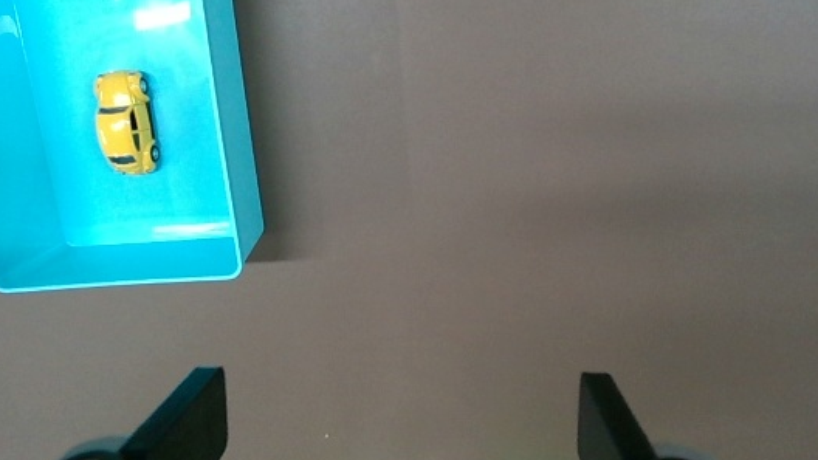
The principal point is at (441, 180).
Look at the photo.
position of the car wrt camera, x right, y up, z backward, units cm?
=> (-30.7, 5.7, -58.1)
